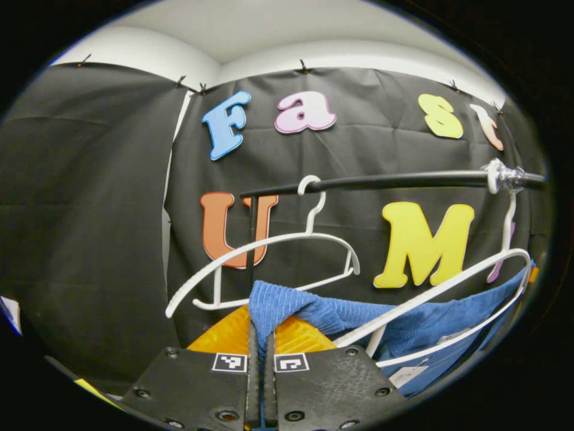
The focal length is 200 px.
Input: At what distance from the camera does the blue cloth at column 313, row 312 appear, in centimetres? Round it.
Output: 11
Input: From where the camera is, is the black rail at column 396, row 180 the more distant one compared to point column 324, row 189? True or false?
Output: False
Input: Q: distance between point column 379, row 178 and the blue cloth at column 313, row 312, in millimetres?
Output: 150
